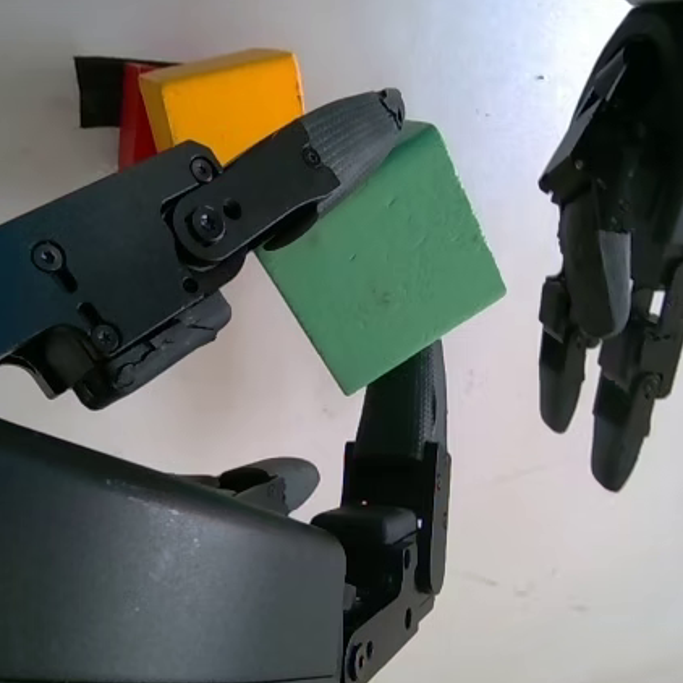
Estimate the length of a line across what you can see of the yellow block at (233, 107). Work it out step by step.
Actual size ≈ 5.5 cm
Opposite edges: (150, 125), (302, 93)
Size in the image = √((302 − 150)² + (125 − 93)²) = 155 px
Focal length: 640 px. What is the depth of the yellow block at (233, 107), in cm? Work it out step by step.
Distance from the camera = focal length × actual size ÷ size in the image = 640 × 5.5 ÷ 155 = 22.7 cm
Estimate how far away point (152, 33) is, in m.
0.28
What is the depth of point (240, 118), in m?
0.22
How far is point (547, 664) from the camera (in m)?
0.65
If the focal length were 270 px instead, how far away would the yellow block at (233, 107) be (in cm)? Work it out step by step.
Distance from the camera = focal length × actual size ÷ size in the image = 270 × 5.5 ÷ 155 = 9.6 cm
